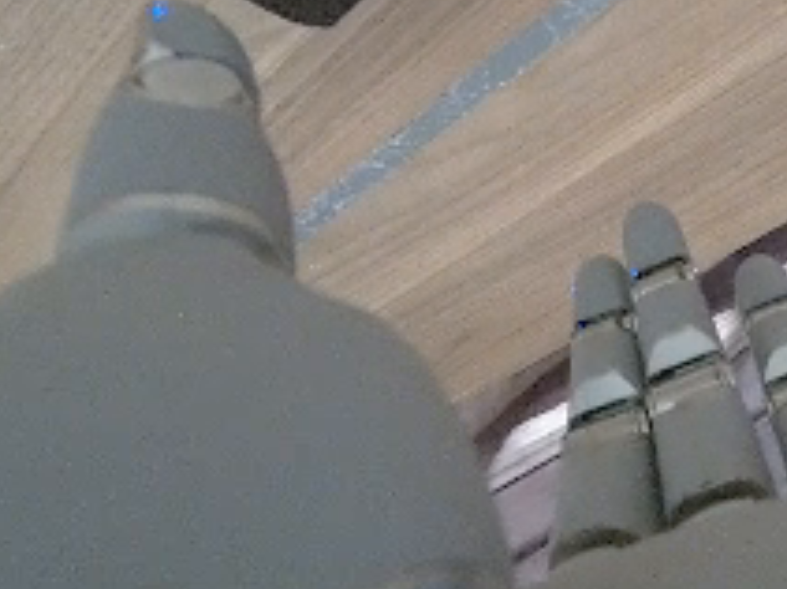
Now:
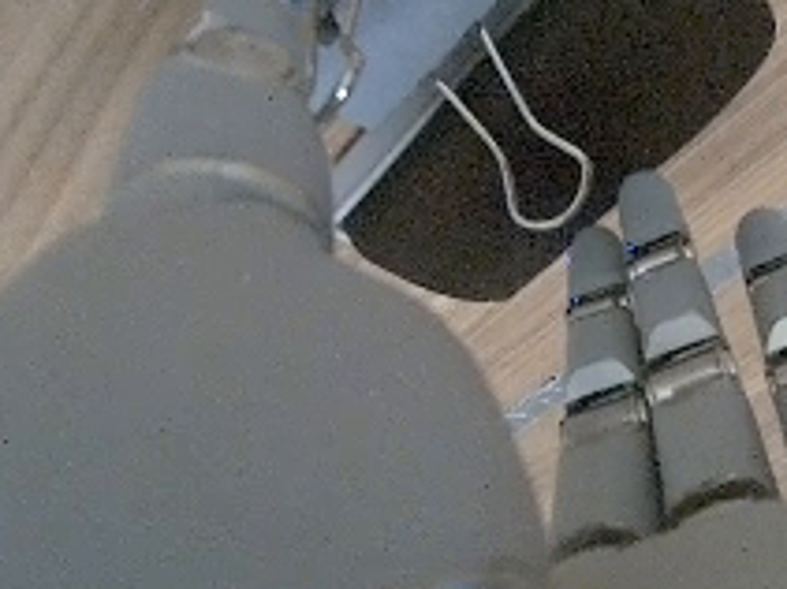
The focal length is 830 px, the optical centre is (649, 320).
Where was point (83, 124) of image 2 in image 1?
out of view
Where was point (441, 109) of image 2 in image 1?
out of view
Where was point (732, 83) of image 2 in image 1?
out of view
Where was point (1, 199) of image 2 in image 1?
out of view
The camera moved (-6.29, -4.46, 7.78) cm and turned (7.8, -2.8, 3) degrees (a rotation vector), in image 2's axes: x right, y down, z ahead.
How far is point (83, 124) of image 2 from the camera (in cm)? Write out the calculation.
Same point in image 1: out of view, so can't triangulate
Depth ≈ 19.1 cm
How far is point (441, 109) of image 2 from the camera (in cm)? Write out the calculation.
Same point in image 1: out of view, so can't triangulate
Depth ≈ 18.1 cm
